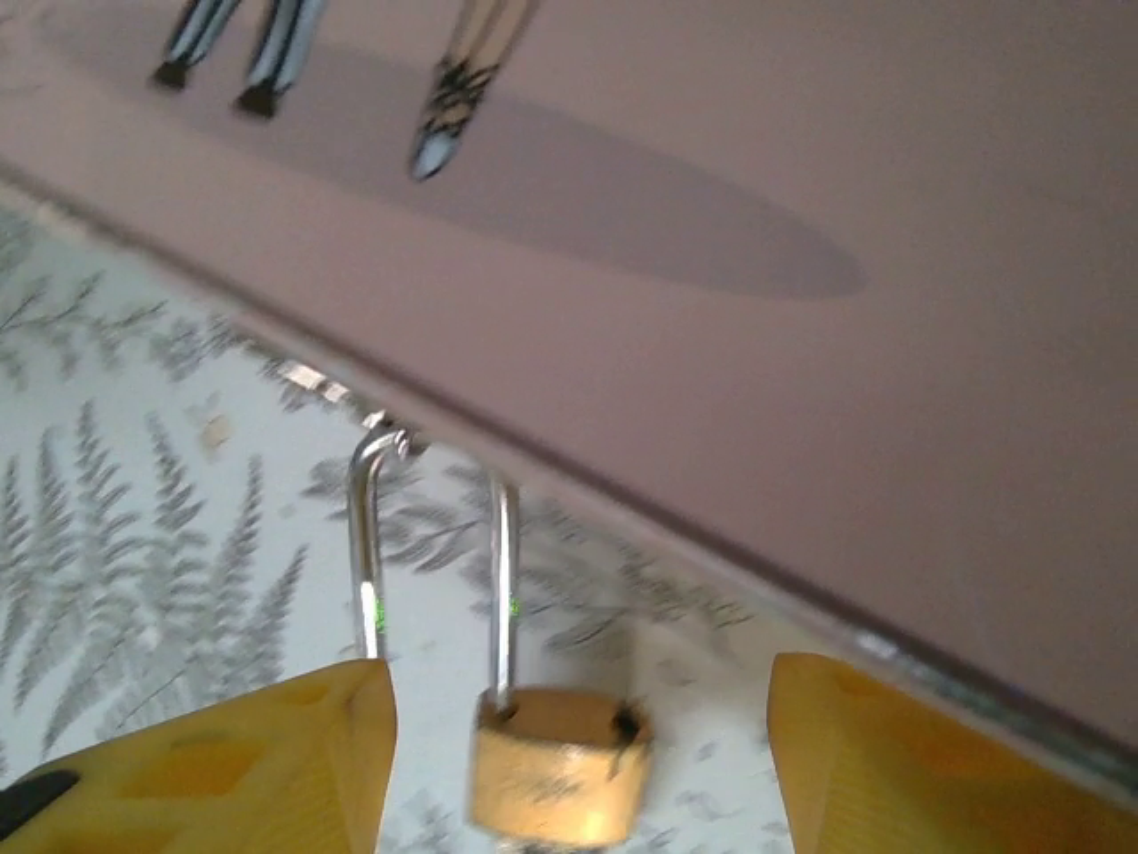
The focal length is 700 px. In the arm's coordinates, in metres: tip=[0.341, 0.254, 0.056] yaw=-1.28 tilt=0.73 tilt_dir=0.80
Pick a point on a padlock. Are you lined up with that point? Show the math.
Padlock: at (562, 755)
Spot straight below the gripper: (668, 650)
Offset right in the image: about -0.012 m
Offset up in the image: about -0.015 m
Image right, in the arm's axes = (cos(yaw), sin(yaw)) = (cos(-1.28), sin(-1.28)) = (0.287, -0.958)
Image up, in the arm's axes = (-sin(yaw), cos(yaw)) = (0.958, 0.287)
Move = offset right * image right + offset up * image up = -0.012 * (0.287, -0.958) + (-0.015) * (0.958, 0.287) = (-0.018, 0.007) m
Goal = tip + move = (0.341, 0.254) + (-0.018, 0.007) = (0.323, 0.261) m
Length of the move = sqrt((-0.018)^2 + 0.007^2) = 0.019 m
Lined up (within 0.02 m)? 0.019 < 0.02, so yes
